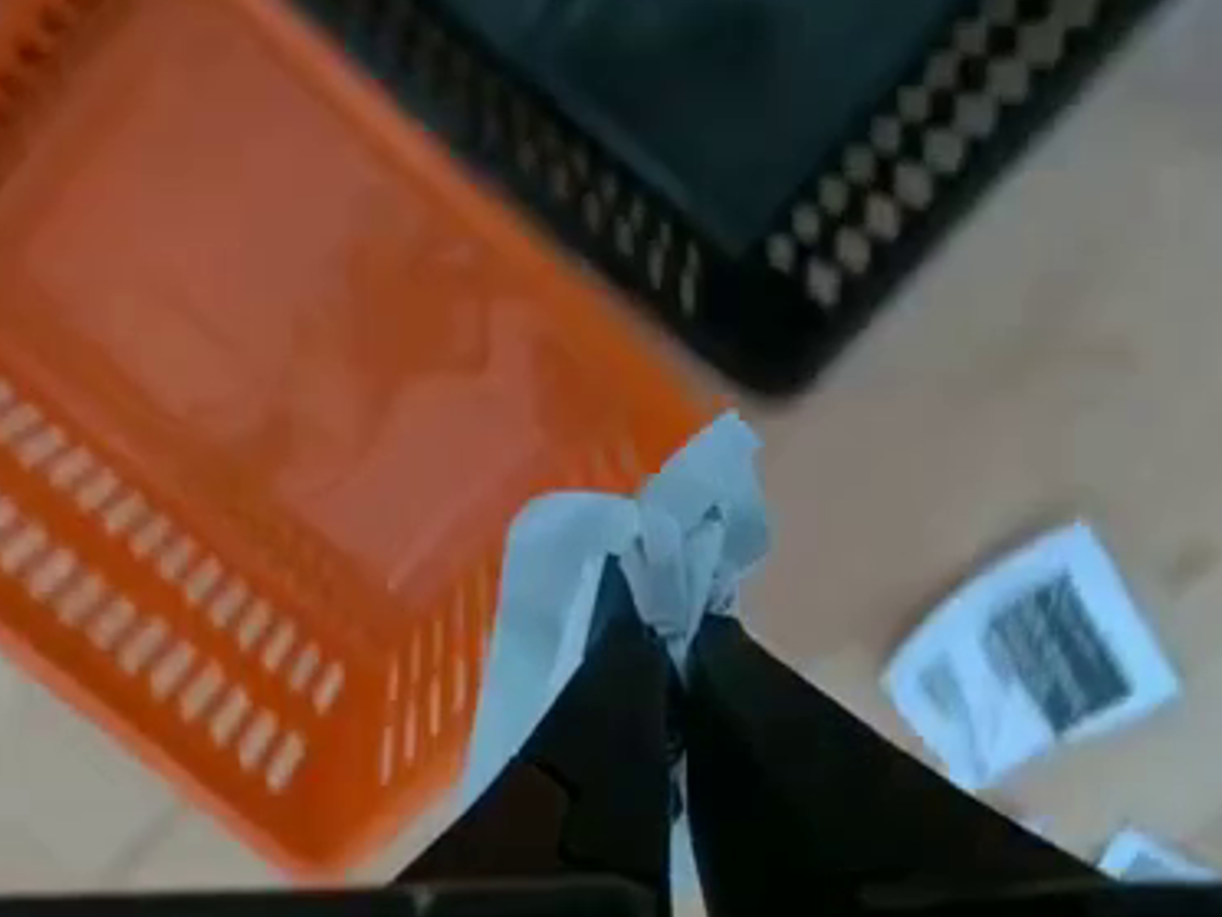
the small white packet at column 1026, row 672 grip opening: 5.4 cm
